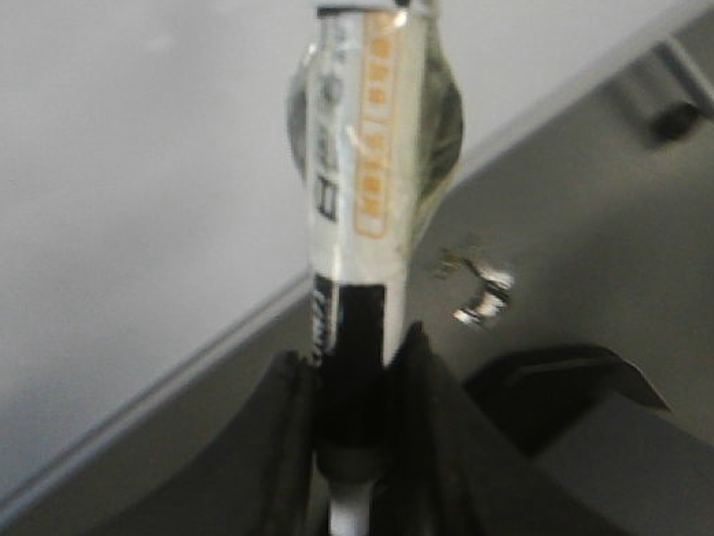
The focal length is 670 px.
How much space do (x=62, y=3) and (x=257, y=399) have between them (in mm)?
131

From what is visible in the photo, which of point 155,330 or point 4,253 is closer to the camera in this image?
point 4,253

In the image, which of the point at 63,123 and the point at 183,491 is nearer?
the point at 183,491

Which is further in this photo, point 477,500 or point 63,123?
point 63,123

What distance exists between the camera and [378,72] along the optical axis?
0.090m

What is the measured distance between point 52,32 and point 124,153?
0.045 m

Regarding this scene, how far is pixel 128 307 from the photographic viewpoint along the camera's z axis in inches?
10.25

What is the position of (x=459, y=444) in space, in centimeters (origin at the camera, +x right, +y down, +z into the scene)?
(1.3, 2.2, 8.6)

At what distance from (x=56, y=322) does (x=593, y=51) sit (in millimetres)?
268

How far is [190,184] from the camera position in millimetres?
239

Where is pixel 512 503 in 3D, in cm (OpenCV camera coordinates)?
(1.6, 2.5, 7.2)

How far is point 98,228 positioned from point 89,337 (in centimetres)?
5.2

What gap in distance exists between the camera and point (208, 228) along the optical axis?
258 millimetres

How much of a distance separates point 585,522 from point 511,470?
0.040ft

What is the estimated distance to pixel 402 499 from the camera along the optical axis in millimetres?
103

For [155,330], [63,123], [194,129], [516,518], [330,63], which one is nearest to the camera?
[516,518]

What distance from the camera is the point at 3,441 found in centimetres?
26.7

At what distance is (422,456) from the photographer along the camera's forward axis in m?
0.091

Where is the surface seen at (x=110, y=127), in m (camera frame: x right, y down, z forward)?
(-0.075, -0.043, 0.206)

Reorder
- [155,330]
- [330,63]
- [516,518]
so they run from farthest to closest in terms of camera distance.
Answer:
[155,330], [330,63], [516,518]

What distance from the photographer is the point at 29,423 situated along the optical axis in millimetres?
269

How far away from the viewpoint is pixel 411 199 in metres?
0.102

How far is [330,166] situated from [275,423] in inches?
1.43
